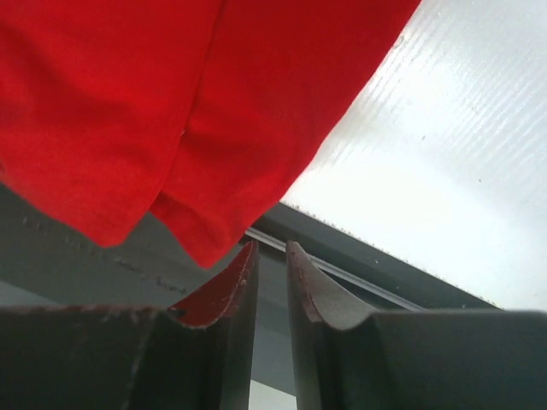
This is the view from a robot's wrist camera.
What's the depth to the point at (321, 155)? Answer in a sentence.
The point at (321, 155) is at a depth of 18.3 centimeters.
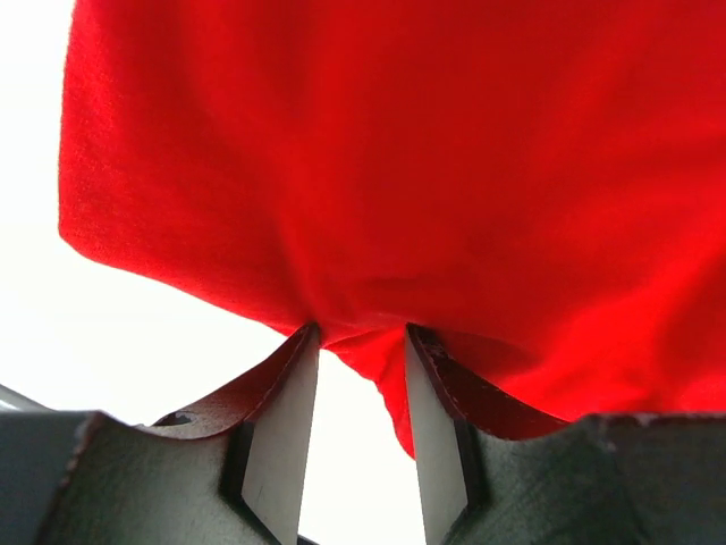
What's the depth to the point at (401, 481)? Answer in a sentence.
The point at (401, 481) is at a depth of 30.2 centimeters.
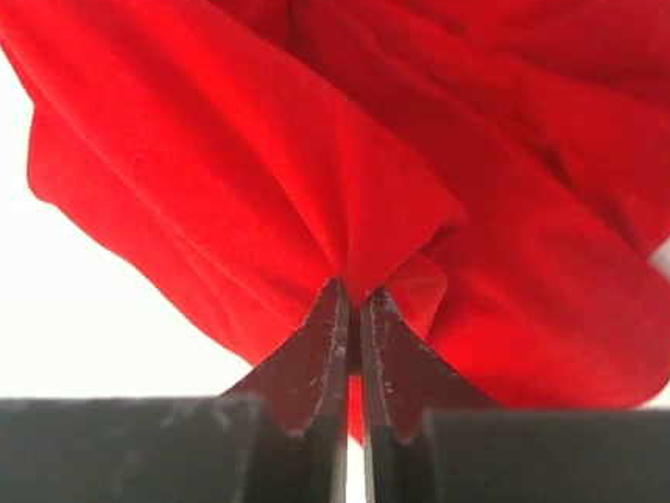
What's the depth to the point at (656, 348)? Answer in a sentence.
The point at (656, 348) is at a depth of 21.5 centimeters.
